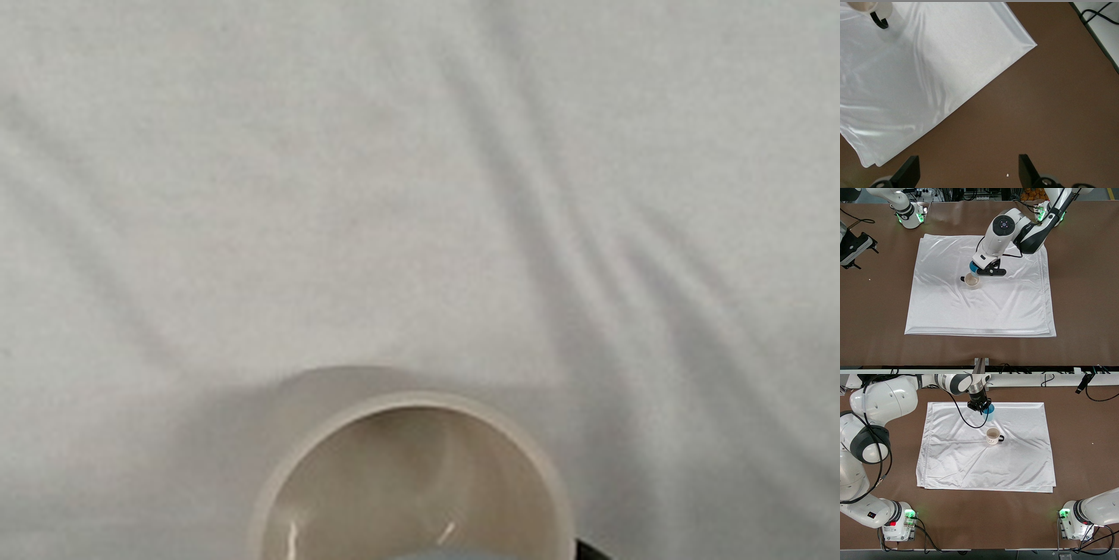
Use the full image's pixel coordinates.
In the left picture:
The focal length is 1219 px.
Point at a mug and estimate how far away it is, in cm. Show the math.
Pixel: (412, 508)
Opposite edges: (254, 536), (554, 470)
Size in pixels = sqrt((554 - 254)**2 + (536 - 470)**2) = 307 px
True size ~ 10.5 cm
Depth = focal length * true size / size in pixels = 1219 * 10.5 / 307 = 41.7 cm
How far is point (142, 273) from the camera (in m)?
0.398
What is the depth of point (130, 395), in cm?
40.5
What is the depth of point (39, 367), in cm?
39.8
